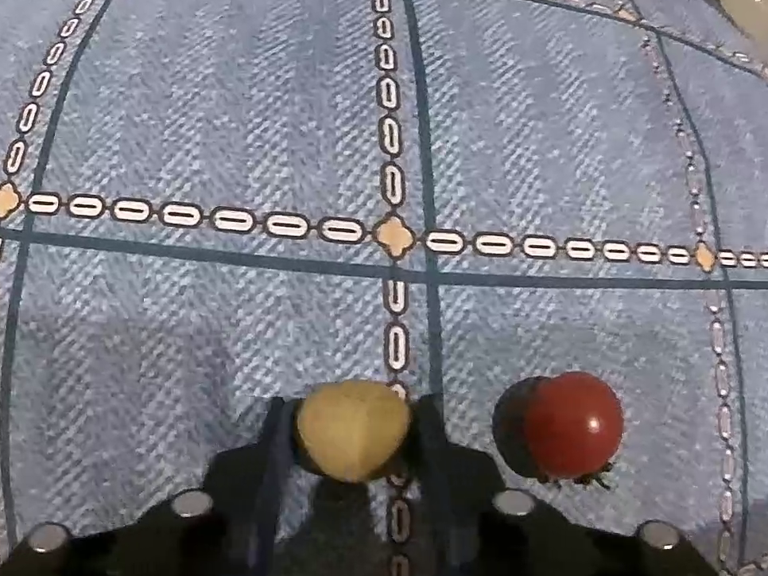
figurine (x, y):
no figurine in this image
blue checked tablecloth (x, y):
column 215, row 95
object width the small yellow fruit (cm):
3
